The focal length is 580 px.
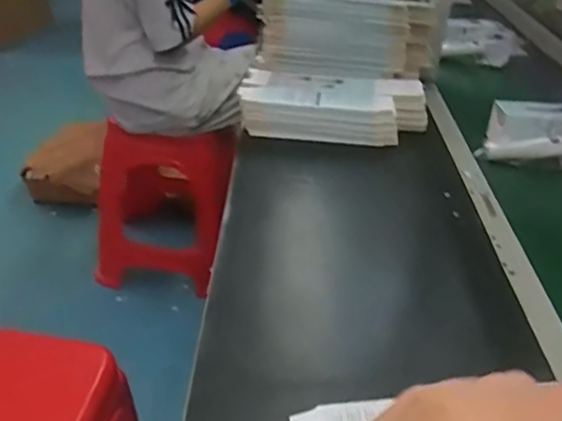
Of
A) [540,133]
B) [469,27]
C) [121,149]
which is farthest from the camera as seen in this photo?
[121,149]

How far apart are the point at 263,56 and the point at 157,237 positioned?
3.259 ft

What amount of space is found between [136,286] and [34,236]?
366 millimetres

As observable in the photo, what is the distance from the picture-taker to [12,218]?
1.716m

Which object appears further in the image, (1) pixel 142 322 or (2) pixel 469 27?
(1) pixel 142 322

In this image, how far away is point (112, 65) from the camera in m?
1.234

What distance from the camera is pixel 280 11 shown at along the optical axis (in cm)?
86.9

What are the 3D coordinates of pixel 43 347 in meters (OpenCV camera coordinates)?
(-0.330, 0.192, 0.834)

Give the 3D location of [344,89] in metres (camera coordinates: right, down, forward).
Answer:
(0.094, -0.179, 0.861)

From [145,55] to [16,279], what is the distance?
27.83 inches

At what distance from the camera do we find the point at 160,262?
154.0 centimetres

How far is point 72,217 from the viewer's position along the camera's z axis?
170.5 centimetres

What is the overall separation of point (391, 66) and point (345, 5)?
115mm

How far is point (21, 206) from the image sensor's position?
1740mm

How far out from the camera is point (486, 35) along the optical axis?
1.142 meters

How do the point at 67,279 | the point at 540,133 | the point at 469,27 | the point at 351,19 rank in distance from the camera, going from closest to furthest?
the point at 540,133 → the point at 351,19 → the point at 469,27 → the point at 67,279

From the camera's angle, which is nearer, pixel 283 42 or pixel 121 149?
pixel 283 42

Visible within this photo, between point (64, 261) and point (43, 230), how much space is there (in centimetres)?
16.5

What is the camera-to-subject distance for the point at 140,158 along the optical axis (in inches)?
56.31

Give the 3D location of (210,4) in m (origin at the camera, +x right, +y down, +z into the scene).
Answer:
(-0.148, -0.434, 1.238)

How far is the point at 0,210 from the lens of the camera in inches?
67.72

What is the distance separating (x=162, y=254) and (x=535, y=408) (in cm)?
139.1
